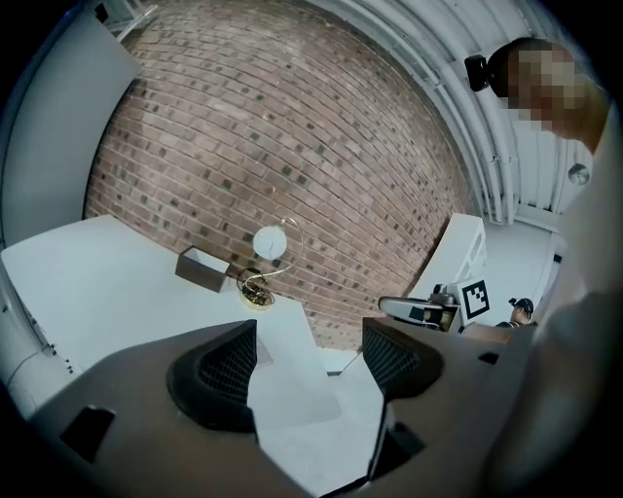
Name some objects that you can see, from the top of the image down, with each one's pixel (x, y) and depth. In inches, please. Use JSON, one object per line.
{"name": "gold desk lamp", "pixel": [270, 242], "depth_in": 20.4}
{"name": "brown rectangular box", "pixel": [194, 265], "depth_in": 18.4}

